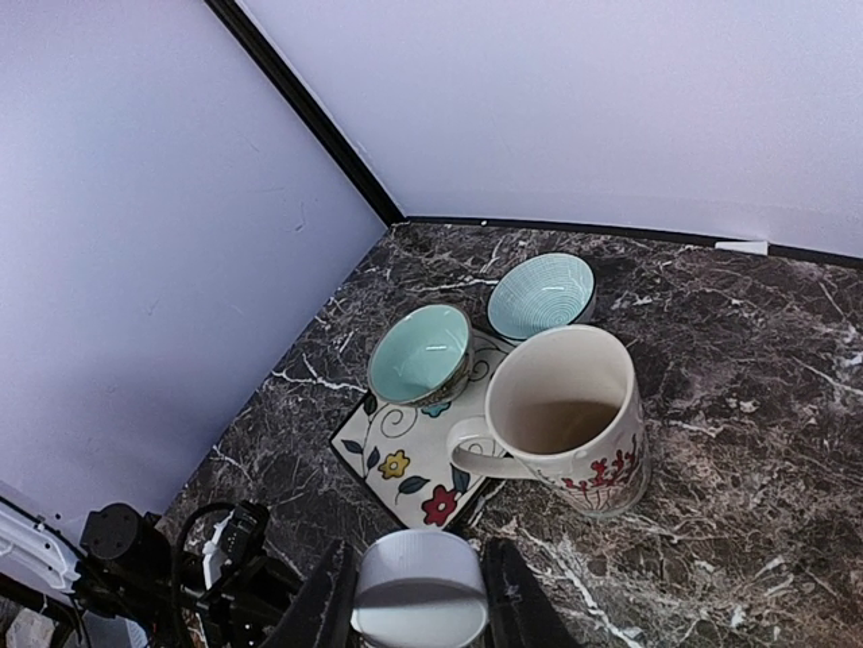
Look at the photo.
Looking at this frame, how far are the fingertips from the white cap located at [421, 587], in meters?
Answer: 0.011m
